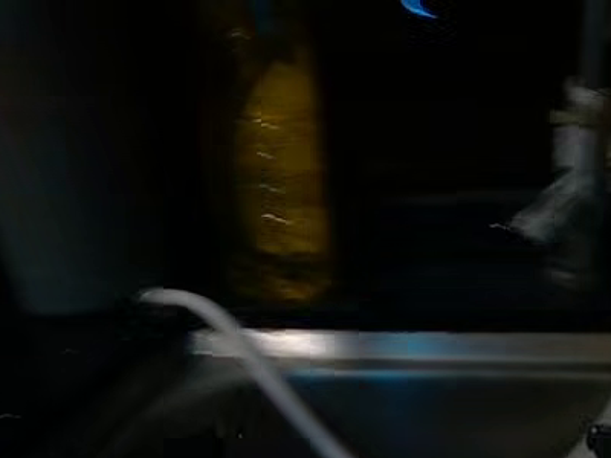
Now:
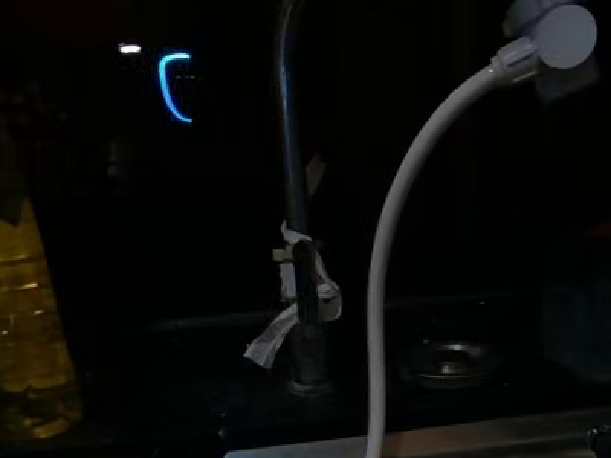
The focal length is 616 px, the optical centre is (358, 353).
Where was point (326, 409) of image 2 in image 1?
[588, 301]
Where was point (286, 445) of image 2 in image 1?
[540, 333]
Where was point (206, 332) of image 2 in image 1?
[459, 207]
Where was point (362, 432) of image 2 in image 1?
out of view
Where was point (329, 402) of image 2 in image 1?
[592, 293]
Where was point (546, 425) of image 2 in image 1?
out of view
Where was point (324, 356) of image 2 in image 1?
[597, 239]
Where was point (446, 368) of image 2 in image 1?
out of view
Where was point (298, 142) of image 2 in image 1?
out of view
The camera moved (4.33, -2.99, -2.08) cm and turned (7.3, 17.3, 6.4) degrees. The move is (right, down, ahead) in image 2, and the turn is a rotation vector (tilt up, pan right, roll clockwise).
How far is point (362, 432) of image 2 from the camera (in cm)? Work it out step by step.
Match in image 1: out of view, so can't triangulate
Estimated depth ≈ 41.2 cm
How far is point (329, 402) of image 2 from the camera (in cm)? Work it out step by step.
Match in image 1: (592, 293)
Lens distortion: small
Without the rotation = (592, 293) rotated by (-7.3, -17.3, -6.4) degrees = (392, 359)
Parallax in x = 392 - 329 = 63 px
Pixels from centre = 392 - 358 = 34 px
Depth = (focal length * move right - pixels from centre * move ahead) / parallax = (616 * 4.33 - 34 * (-2.08)) / 63 = (2667.28 - (-70.72)) / 63 = 2738 / 63 = 43.5 cm
